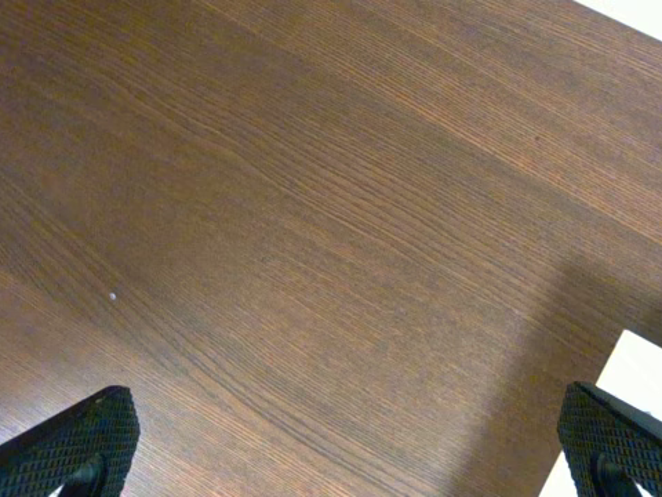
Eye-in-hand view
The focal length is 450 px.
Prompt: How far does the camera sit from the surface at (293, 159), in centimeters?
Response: I'd estimate 37.0 centimeters.

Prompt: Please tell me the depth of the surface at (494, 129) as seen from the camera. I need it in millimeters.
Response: 354 millimeters.

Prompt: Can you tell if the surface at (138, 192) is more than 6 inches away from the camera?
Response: yep

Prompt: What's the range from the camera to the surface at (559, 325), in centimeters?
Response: Depth: 33.2 centimeters.

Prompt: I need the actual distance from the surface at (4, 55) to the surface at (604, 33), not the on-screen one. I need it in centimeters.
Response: My estimate is 51.7 centimeters.

